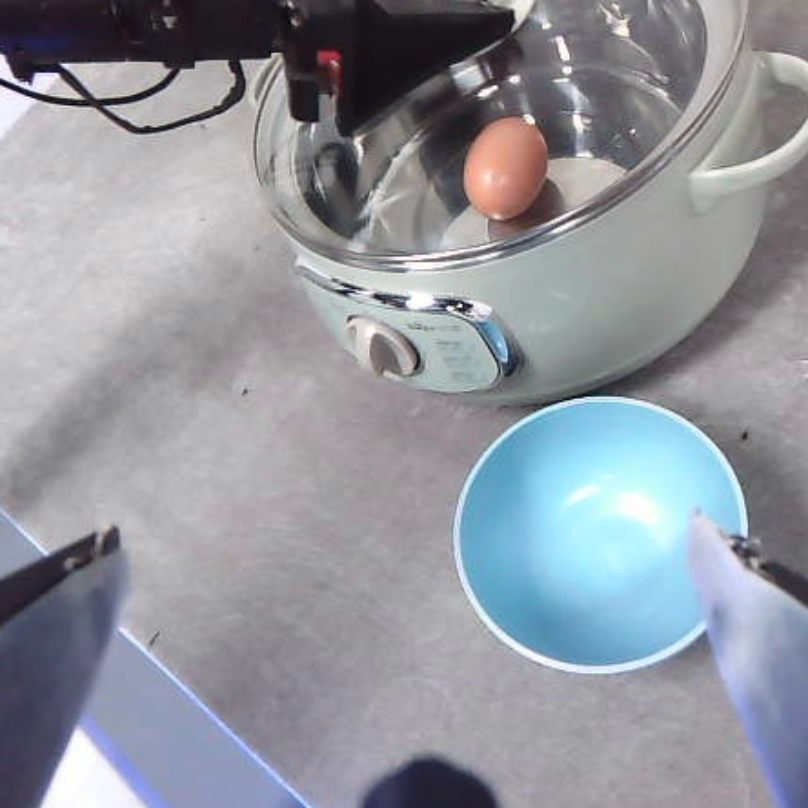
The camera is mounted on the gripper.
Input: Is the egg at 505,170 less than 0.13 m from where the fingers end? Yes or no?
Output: No.
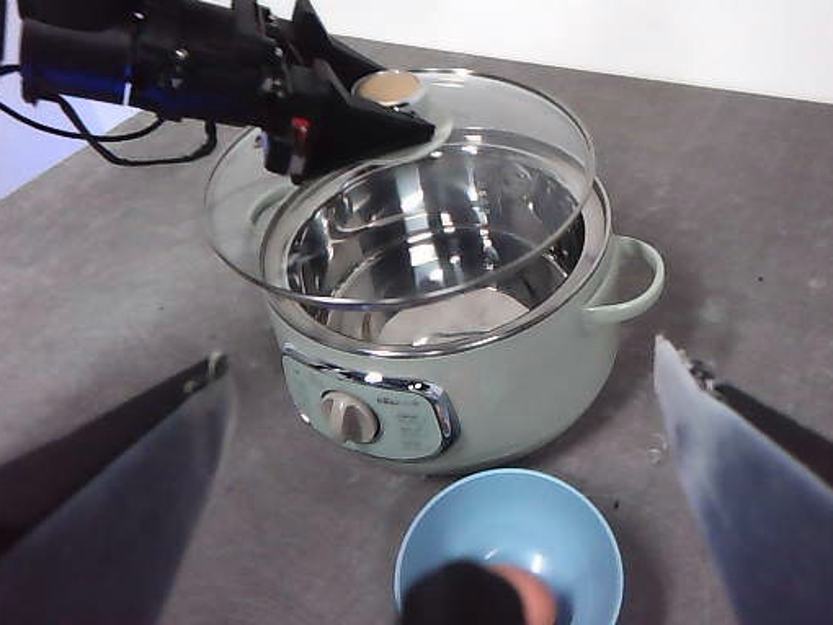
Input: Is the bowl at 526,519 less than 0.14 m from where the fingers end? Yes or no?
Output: No.
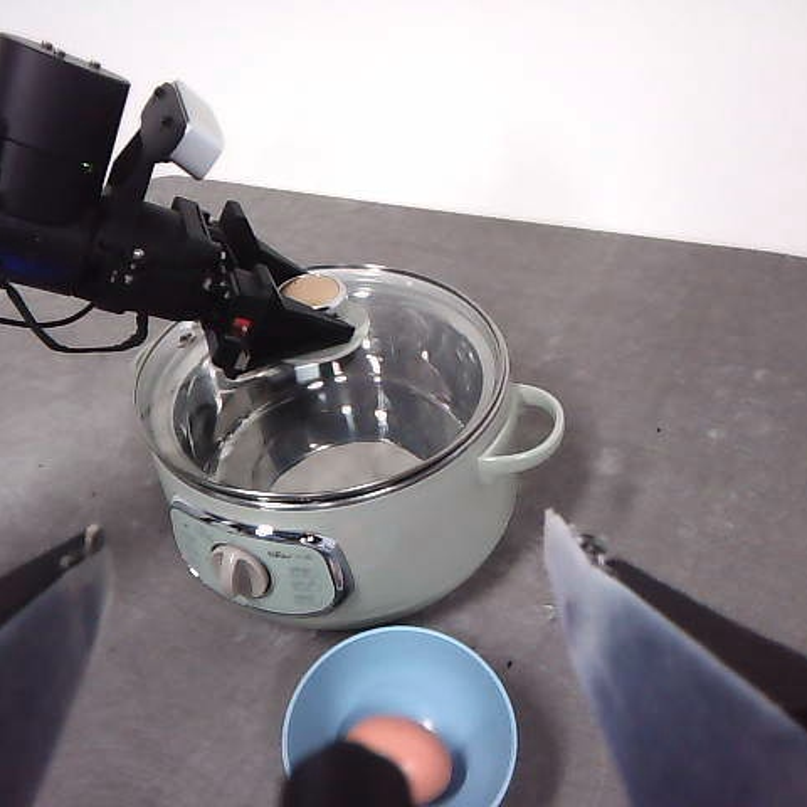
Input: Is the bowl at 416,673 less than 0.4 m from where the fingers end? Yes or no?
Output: Yes.
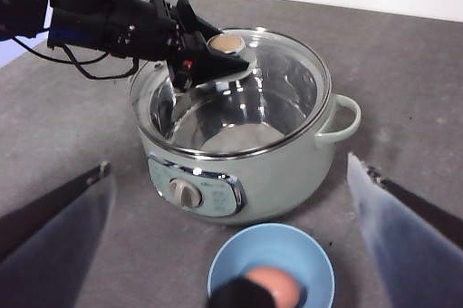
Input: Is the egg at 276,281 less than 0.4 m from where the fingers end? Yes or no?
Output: Yes.
